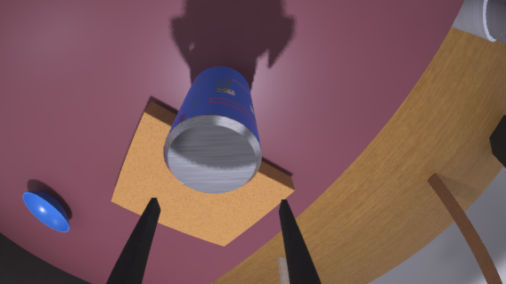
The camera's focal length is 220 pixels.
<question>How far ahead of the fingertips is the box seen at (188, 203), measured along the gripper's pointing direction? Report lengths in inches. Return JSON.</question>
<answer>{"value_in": 4.9}</answer>
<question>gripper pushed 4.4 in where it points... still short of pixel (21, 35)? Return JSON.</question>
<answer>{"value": true}</answer>
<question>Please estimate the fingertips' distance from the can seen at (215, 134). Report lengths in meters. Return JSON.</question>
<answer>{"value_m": 0.042}</answer>
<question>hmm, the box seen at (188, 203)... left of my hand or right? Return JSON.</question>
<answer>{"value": "left"}</answer>
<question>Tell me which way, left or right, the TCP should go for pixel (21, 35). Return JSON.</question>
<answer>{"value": "left"}</answer>
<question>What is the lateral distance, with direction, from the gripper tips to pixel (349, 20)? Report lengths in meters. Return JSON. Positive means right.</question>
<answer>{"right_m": 0.133}</answer>
